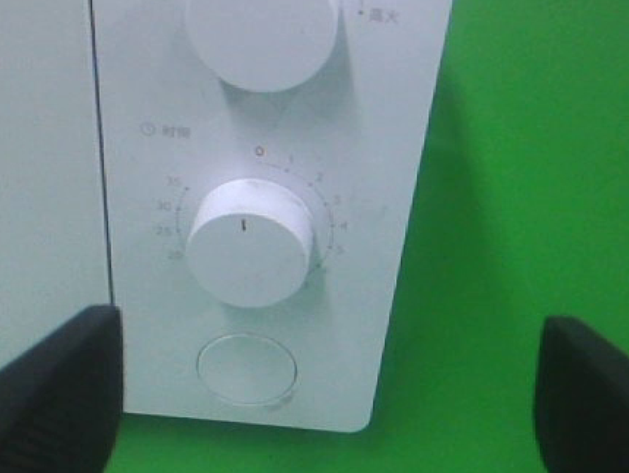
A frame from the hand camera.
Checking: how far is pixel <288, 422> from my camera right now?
0.277 m
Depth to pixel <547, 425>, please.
0.123 m
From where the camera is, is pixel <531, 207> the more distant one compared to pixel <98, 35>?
yes
